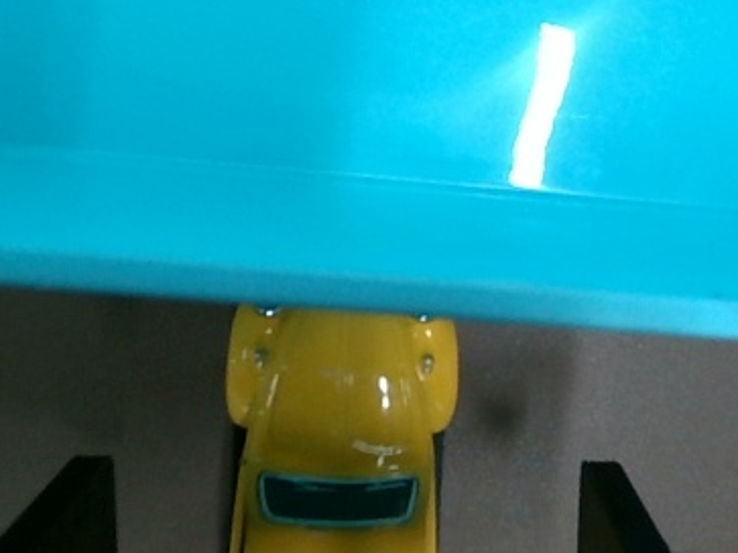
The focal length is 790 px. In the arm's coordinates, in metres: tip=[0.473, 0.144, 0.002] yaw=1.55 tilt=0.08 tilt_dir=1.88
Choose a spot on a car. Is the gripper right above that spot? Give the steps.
Car: pixel (340, 438)
Where the gripper would land: (349, 477)
Gap right in the image ~ -0.001 m
Gap up in the image ~ 0.015 m
Image right, in the arm's axes = (cos(yaw), sin(yaw)) = (cos(1.55), sin(1.55)) = (0.021, 1.000)
Image up, in the arm's axes = (-sin(yaw), cos(yaw)) = (-1.000, 0.021)
Move = gap right * image right + gap up * image up = -0.001 * (0.021, 1.000) + 0.015 * (-1.000, 0.021) = (-0.015, -0.001) m
Target = tip + move = (0.473, 0.144) + (-0.015, -0.001) = (0.458, 0.143) m
Distance to move = sqrt((-0.015)**2 + (-0.001)**2) = 0.015 m
Lined up (within 0.02 m)? 0.015 < 0.02, so yes
